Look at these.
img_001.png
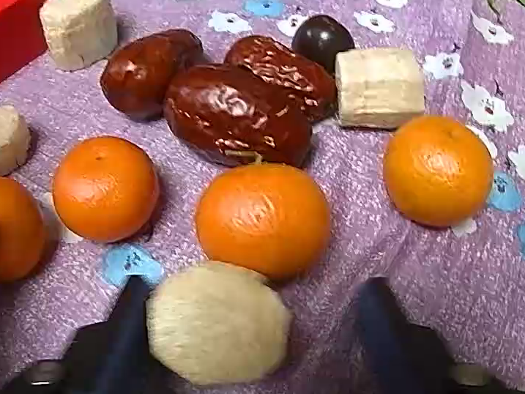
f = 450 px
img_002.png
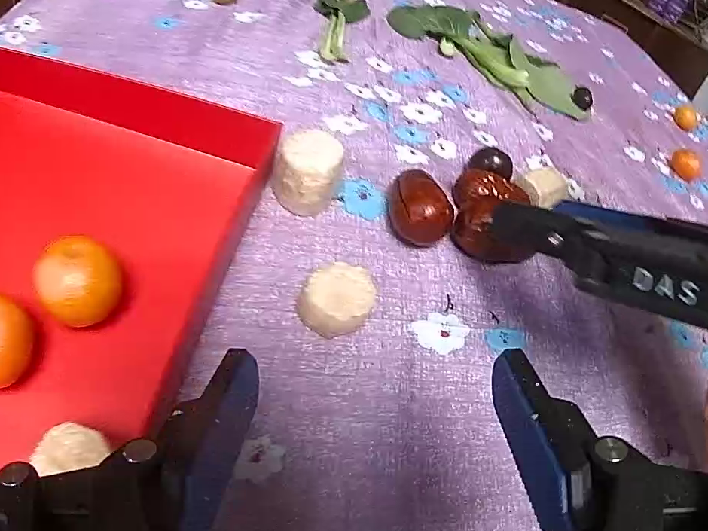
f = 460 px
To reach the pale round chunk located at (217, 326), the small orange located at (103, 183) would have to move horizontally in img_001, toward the right.
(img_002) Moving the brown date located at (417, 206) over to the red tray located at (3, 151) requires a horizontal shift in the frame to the left.
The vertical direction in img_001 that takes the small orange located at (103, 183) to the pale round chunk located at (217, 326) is down.
